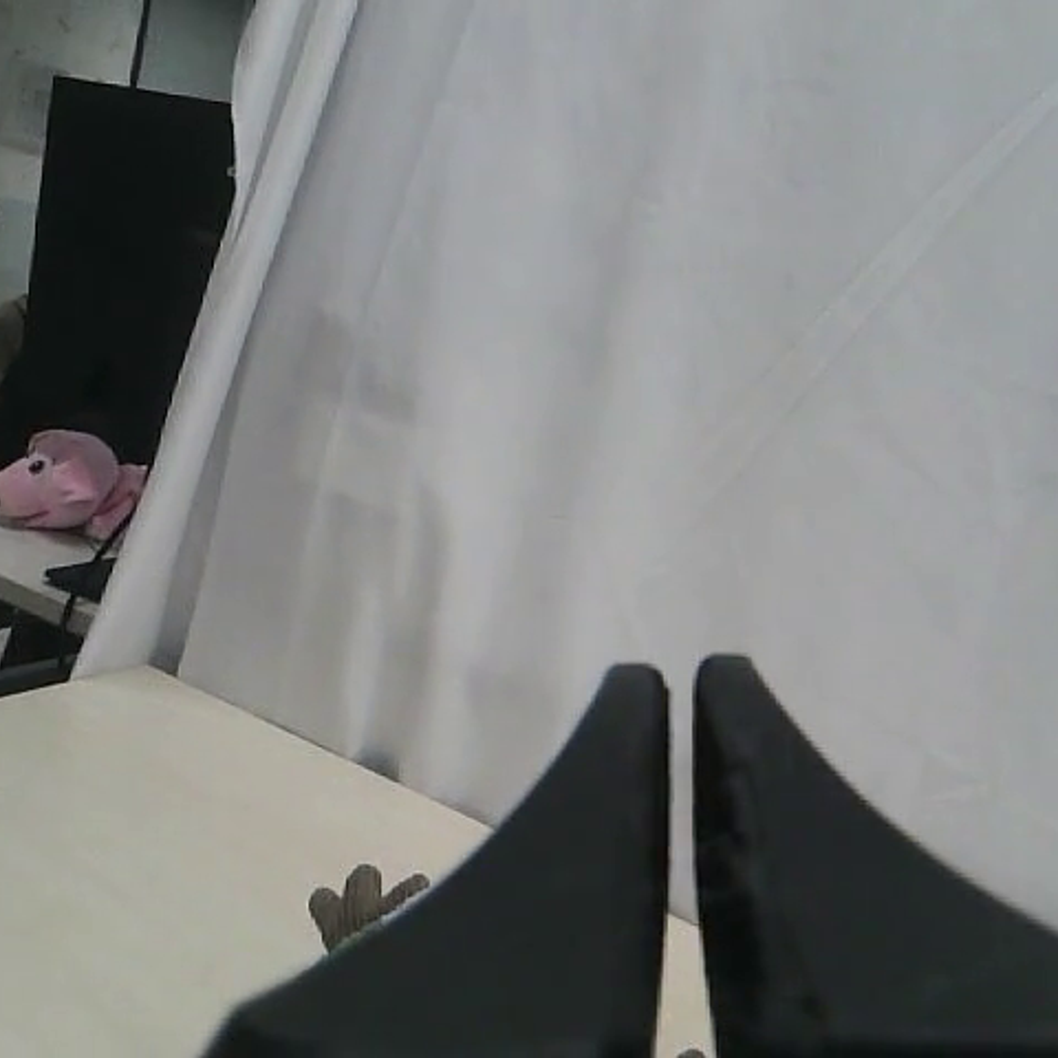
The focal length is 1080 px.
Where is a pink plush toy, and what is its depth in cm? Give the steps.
Location: (69, 483)
Opposite edges: (59, 528), (75, 432)
Size in the image = sqrt((75 - 59)^2 + (528 - 432)^2) = 97 px
True size: about 11.6 cm
Distance from the camera = focal length * true size / size in the image = 1080 * 11.6 / 97 = 129.2 cm
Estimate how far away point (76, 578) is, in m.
1.14
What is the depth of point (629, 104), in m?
0.81
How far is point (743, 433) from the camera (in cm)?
78.3
